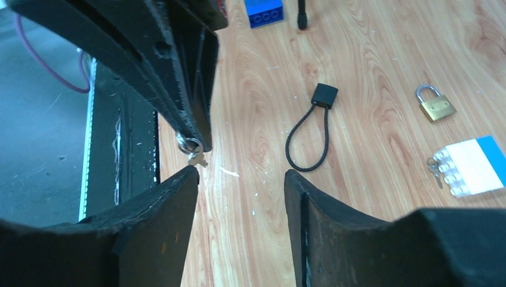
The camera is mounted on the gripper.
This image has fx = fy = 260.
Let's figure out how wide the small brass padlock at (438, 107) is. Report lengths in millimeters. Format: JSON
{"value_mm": 40}
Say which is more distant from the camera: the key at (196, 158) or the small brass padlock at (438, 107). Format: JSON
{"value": "small brass padlock"}
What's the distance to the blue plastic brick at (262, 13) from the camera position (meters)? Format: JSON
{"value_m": 0.458}
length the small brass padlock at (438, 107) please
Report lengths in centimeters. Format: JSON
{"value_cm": 5.9}
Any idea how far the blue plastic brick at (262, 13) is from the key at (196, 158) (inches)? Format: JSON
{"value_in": 15.2}
